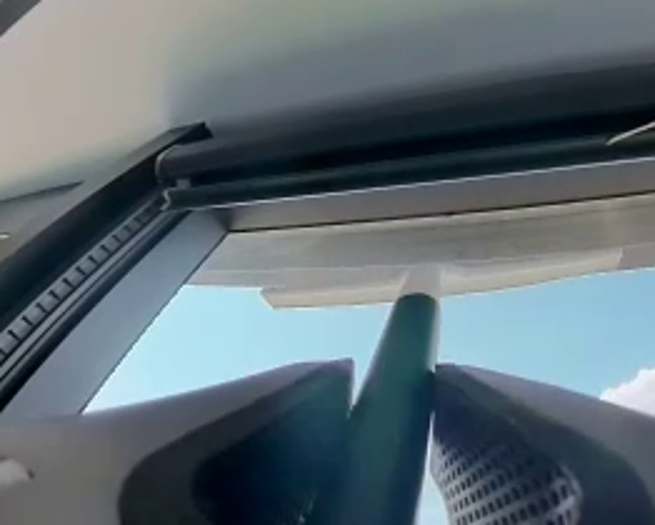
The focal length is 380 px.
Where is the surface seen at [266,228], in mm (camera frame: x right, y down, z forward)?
(-66, -35, 405)

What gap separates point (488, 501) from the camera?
0.278 feet

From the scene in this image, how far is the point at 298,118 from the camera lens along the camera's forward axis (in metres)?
0.400

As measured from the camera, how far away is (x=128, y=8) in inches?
14.82

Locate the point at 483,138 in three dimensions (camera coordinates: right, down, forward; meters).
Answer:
(0.107, -0.084, 0.234)

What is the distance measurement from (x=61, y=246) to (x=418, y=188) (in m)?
0.293

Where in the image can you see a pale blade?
(568, 256)

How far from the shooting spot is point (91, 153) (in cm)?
56.2

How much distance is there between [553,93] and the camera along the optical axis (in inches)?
8.54

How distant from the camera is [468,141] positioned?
23.9 cm

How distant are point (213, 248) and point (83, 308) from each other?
0.150 metres

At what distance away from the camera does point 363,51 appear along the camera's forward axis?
32.7 centimetres

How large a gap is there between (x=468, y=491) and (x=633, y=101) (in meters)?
0.259

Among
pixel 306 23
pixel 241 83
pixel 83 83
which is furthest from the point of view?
pixel 83 83

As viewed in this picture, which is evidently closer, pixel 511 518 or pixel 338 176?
pixel 511 518

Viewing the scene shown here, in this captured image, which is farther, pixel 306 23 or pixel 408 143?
pixel 306 23

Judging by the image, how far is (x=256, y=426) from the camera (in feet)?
0.261

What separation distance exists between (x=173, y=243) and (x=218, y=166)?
85 millimetres
